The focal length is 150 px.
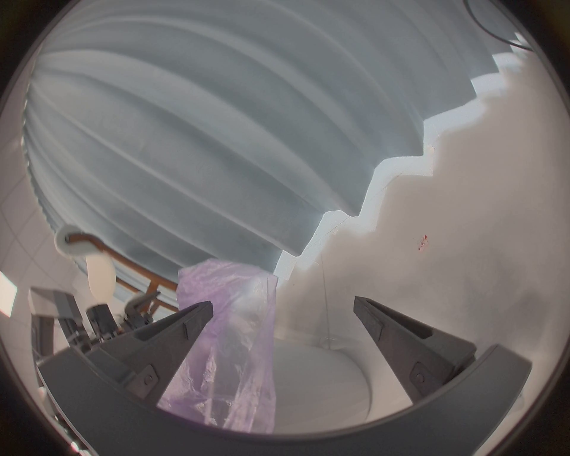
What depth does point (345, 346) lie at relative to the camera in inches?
9.13

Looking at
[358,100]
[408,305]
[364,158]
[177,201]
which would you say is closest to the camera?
[408,305]

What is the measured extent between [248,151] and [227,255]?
0.344 meters

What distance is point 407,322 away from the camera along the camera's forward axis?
5.1cm

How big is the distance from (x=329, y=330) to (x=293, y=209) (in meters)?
0.313

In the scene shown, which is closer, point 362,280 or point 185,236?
point 362,280

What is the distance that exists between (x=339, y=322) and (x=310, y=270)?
190 millimetres

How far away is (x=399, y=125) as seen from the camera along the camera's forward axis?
0.233m

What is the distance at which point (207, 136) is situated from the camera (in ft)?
1.064

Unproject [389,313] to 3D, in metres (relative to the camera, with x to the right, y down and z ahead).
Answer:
(0.055, 0.044, 0.064)

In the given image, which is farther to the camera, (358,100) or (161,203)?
(161,203)

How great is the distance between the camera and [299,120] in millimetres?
271

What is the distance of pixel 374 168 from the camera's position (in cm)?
35.8

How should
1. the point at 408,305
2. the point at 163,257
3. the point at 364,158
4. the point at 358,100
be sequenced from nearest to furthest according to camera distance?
the point at 408,305
the point at 358,100
the point at 364,158
the point at 163,257

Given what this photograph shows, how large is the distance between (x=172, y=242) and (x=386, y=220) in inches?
28.42

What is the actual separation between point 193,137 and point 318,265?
1.551 ft

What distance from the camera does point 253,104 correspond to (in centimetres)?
23.6

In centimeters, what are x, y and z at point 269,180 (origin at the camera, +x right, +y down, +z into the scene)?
(-3.9, -12.4, 39.4)

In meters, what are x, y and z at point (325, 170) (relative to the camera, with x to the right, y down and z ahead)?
(0.085, -0.118, 0.302)

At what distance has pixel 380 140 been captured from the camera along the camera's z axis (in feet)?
0.966

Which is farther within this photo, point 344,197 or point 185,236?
point 185,236

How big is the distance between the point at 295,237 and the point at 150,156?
0.445m

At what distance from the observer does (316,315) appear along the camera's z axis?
33.5 centimetres
